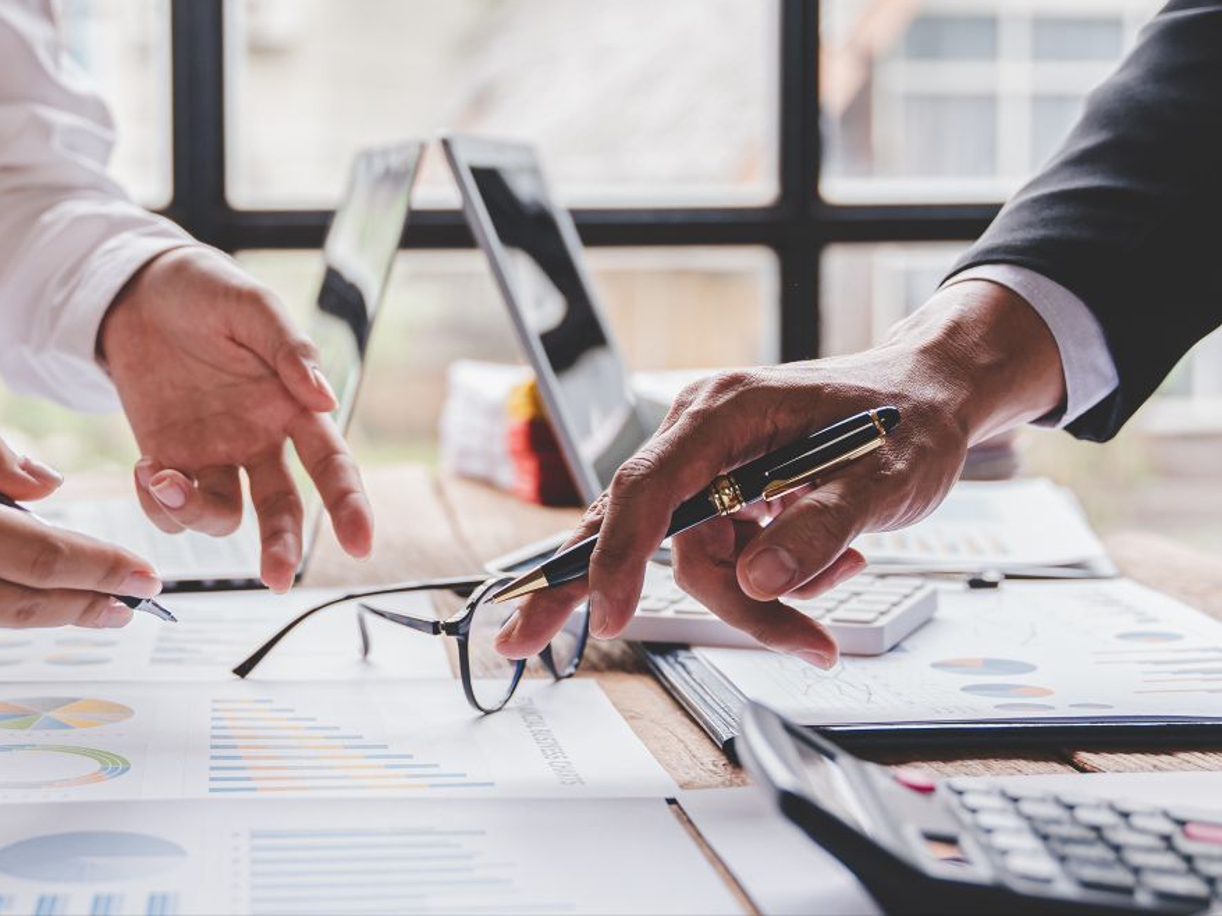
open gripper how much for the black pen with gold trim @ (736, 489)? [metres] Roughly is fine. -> 0.01 m
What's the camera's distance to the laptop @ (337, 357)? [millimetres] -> 881 mm
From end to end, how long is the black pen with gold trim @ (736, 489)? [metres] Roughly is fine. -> 0.14 m
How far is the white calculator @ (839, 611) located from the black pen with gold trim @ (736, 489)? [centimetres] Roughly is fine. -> 13 cm
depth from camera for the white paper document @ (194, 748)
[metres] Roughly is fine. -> 0.64 m
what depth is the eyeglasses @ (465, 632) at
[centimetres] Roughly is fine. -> 67 cm
